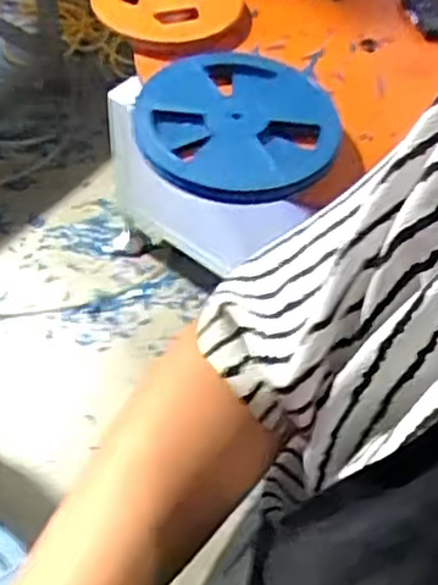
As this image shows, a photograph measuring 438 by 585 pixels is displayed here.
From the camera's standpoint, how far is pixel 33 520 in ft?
4.424

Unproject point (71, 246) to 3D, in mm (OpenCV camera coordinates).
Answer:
(-306, -94, 1642)

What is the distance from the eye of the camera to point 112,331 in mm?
1541

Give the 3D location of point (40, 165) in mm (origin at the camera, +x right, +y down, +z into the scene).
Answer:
(-390, -275, 1752)

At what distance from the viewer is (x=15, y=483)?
1.375 metres

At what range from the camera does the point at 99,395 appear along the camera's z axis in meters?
1.467

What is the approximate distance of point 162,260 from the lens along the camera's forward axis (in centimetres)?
158.6

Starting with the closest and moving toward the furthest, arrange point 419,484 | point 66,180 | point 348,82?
point 419,484 < point 348,82 < point 66,180

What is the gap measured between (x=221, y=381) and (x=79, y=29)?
1.657m

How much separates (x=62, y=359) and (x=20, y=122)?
1.810 ft

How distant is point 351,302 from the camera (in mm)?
316

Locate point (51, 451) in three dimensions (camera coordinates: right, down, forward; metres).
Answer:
(-0.304, 0.288, 1.407)

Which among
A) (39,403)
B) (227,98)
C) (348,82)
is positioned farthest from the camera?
(39,403)

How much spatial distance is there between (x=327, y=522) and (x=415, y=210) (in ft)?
0.389

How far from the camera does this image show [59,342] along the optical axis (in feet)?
4.980

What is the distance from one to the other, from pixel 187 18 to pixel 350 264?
3.650 ft

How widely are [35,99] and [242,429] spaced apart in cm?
151.1

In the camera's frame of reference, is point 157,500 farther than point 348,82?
No

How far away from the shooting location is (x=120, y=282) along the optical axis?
5.243 ft

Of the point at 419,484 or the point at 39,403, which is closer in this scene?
the point at 419,484

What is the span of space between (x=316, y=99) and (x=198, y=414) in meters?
0.925

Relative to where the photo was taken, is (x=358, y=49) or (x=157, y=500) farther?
(x=358, y=49)

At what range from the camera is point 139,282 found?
159.1 centimetres
